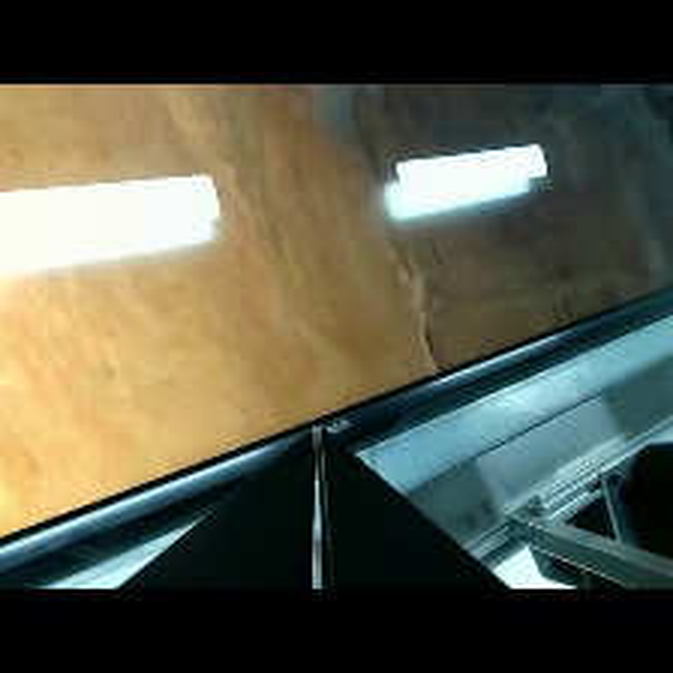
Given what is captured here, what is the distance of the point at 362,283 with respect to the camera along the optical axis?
1.649 ft

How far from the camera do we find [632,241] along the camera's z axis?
72.5cm

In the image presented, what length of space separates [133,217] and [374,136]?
20.3 cm

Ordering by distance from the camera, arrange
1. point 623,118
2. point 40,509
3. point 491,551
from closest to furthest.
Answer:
point 40,509 → point 491,551 → point 623,118

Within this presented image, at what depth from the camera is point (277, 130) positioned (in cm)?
47.4

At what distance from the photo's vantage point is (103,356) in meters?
0.39

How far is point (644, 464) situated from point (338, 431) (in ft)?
0.98

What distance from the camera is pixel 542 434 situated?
0.59 metres

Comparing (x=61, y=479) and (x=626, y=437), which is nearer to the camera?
(x=61, y=479)

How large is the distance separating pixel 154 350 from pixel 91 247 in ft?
0.22

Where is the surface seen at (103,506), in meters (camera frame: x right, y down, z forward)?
(-0.112, 0.085, 0.385)

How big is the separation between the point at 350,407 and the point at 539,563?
193mm

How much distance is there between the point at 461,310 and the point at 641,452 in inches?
8.45

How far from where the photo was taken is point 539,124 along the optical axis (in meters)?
0.65

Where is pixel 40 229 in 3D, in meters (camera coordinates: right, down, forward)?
(-0.143, -0.062, 0.379)

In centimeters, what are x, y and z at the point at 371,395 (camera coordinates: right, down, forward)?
(4.0, 3.3, 50.4)

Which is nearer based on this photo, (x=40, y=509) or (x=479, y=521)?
(x=40, y=509)

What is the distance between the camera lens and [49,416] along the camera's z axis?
0.37 meters

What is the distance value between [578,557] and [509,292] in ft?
0.76

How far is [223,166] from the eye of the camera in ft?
1.47

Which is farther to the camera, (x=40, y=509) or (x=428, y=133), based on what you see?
(x=428, y=133)

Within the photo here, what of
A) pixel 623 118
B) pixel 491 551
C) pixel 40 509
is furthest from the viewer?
pixel 623 118

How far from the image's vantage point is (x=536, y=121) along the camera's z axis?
2.123ft
